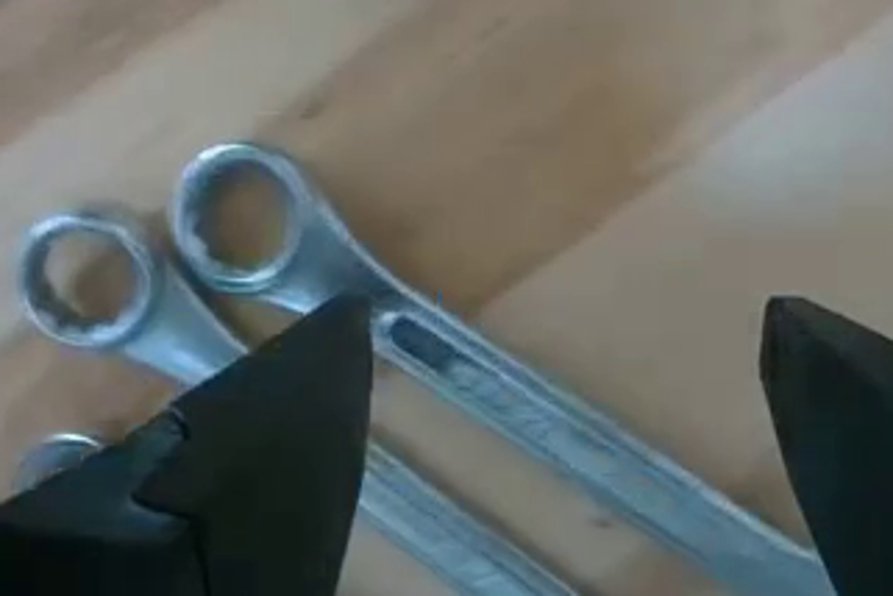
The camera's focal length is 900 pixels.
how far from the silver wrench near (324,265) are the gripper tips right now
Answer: 0.048 m
